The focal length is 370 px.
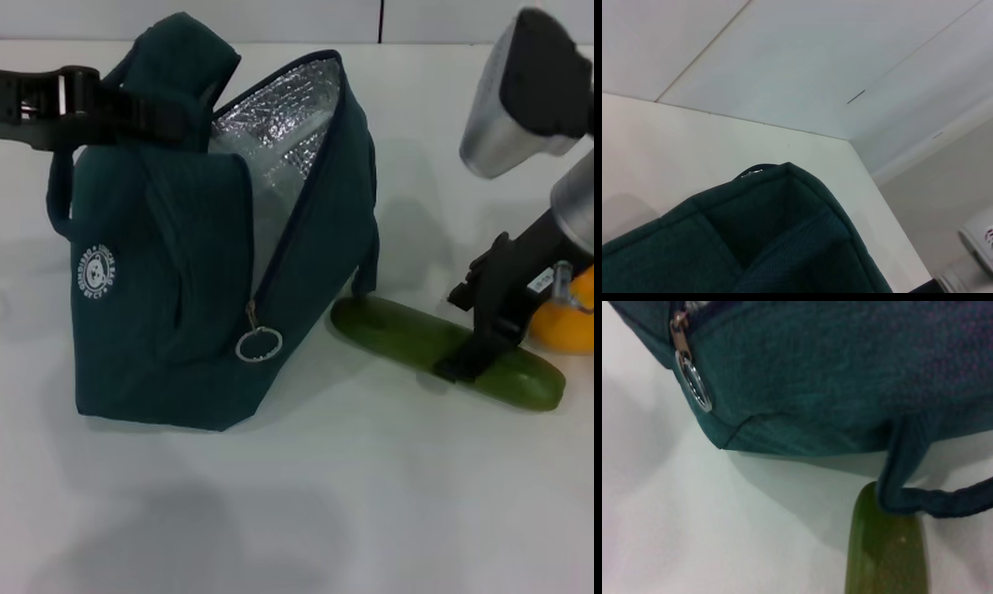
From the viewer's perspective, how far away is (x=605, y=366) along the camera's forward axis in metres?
0.21

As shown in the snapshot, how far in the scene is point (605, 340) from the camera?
0.22 m
